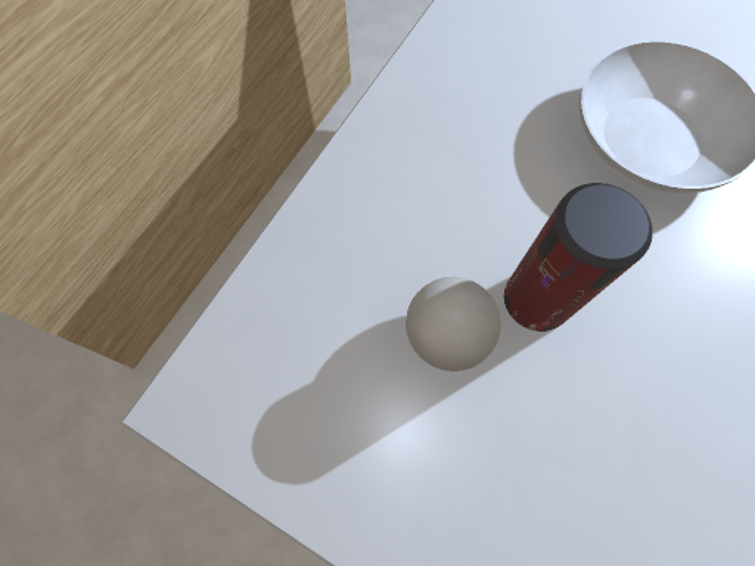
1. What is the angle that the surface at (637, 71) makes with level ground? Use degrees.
42
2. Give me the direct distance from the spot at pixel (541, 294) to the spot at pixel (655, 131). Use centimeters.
23.3
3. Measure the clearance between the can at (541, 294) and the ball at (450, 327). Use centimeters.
1.8
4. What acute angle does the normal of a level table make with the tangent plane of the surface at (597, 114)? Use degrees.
57
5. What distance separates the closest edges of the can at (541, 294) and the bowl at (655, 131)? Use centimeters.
9.0
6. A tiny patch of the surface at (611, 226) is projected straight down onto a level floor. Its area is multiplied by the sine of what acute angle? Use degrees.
90
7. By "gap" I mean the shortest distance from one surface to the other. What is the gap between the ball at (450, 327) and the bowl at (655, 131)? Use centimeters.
15.4
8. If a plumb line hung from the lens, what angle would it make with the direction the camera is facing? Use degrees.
21
